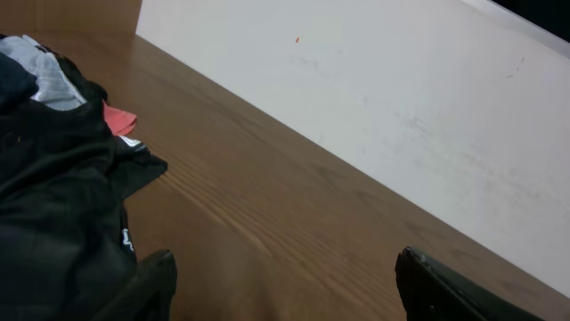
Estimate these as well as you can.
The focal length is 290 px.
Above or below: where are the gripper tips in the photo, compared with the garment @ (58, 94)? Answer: below
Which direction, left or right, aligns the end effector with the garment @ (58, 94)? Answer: left
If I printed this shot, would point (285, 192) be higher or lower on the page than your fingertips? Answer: higher
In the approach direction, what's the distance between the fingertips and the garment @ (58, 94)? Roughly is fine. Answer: 26 centimeters
